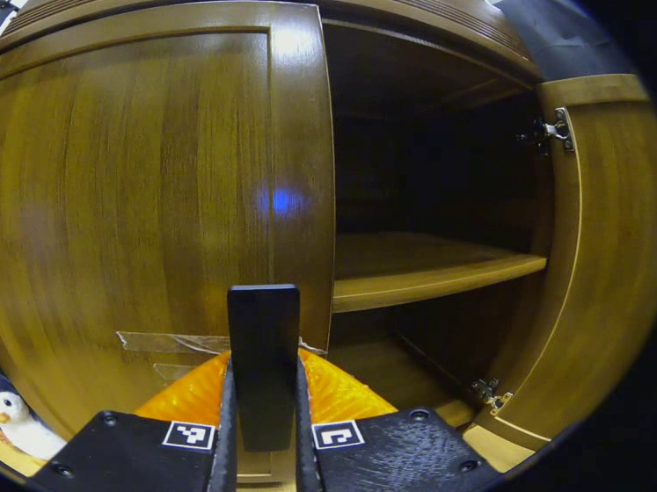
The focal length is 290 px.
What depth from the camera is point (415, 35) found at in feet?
0.506

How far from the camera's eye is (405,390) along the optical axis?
0.403 meters

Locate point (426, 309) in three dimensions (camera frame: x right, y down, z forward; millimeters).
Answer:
(180, 130, 479)

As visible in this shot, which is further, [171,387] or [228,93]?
[228,93]

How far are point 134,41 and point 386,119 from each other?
1.471 feet

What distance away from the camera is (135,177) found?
4.24 inches

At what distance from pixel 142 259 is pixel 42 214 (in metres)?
0.070

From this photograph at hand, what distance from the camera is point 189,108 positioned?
0.354 ft

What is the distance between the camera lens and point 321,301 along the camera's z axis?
0.473ft

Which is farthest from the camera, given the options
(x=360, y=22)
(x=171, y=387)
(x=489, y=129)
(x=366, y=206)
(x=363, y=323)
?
(x=363, y=323)

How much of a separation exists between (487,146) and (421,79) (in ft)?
0.427

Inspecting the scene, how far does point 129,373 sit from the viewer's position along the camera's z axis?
0.417 feet

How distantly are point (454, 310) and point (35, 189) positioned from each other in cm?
49.7

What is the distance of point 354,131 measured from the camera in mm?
468

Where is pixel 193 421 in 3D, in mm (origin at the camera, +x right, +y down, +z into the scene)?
(-41, 70, 70)

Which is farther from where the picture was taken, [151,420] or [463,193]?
[463,193]

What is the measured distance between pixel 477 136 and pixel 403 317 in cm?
39.9

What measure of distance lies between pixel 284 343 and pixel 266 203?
0.243 feet

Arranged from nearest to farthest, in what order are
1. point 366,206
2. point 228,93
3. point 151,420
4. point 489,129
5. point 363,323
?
point 151,420 → point 228,93 → point 489,129 → point 366,206 → point 363,323

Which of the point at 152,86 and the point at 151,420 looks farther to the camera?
the point at 152,86

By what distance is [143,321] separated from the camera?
124mm

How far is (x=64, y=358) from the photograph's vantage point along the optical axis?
0.359ft

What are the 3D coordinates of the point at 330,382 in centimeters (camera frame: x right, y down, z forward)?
(0.4, 6.5, 10.6)
